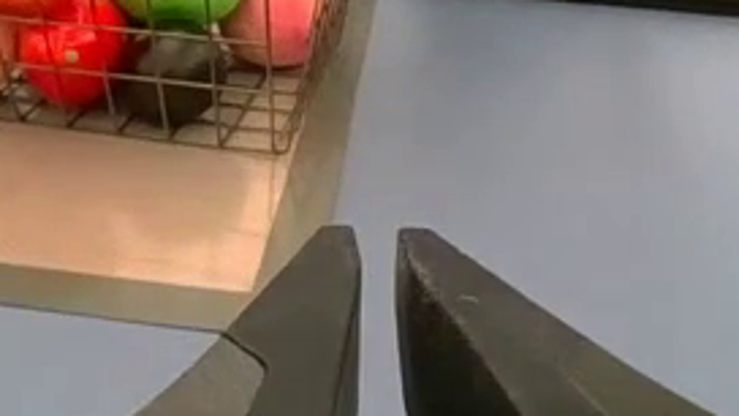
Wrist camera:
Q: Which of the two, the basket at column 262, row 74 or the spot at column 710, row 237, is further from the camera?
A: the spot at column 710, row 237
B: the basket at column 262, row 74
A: B
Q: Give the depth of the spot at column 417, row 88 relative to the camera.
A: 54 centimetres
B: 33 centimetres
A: A
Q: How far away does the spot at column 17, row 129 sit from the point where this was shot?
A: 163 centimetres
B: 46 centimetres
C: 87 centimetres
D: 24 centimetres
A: B
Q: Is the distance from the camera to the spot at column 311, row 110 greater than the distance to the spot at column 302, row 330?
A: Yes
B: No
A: A
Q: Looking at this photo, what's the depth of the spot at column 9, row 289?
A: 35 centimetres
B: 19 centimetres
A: A
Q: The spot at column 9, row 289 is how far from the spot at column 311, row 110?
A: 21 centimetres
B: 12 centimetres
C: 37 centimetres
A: A
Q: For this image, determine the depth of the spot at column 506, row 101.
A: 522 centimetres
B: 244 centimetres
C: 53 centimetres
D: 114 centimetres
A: C
